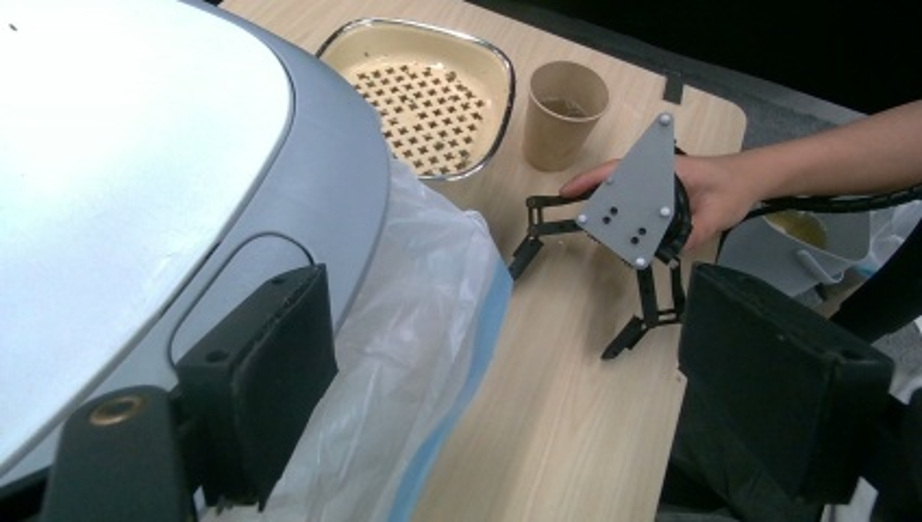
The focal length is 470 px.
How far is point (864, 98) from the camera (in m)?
1.264
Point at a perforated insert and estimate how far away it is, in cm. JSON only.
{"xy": [431, 107], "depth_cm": 35.2}
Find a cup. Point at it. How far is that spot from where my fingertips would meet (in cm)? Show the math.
Where the fingertips would meet: pixel (501, 292), depth ~ 11.4 cm
Cup: pixel (568, 92), depth ~ 44.2 cm
Forward = object depth - fingertip depth = 44.2 - 11.4 = 32.8 cm
Right of the fingertips ~ 9.1 cm
Down from the fingertips ~ -16.6 cm
Distance = sqrt(forward**2 + right**2 + down**2) = sqrt(32.8**2 + 9.1**2 + (-16.6)**2) = 37.9 cm
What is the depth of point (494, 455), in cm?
34.0
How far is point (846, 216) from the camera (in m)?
0.920
